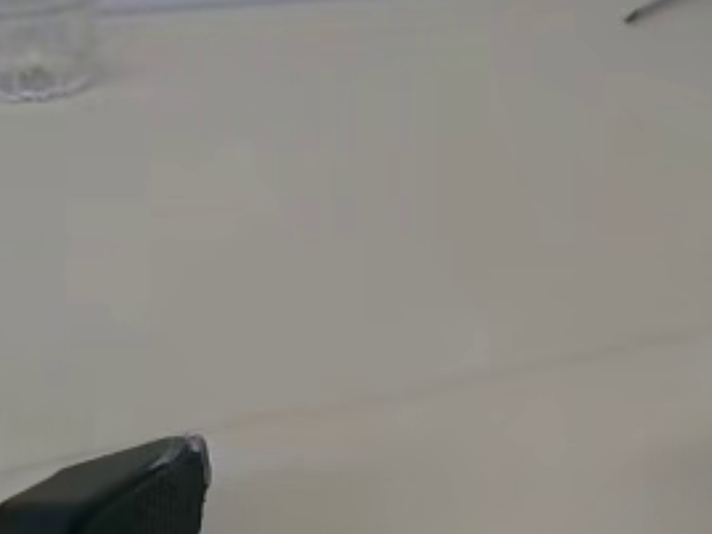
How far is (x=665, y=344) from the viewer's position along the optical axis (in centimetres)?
35.9

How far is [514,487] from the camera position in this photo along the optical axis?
0.30 metres

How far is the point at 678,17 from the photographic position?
0.68 meters

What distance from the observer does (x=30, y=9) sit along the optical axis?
0.54 m

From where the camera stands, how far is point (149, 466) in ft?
0.30

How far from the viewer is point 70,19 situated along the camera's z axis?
0.54 m

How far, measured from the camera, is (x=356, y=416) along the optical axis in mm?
328
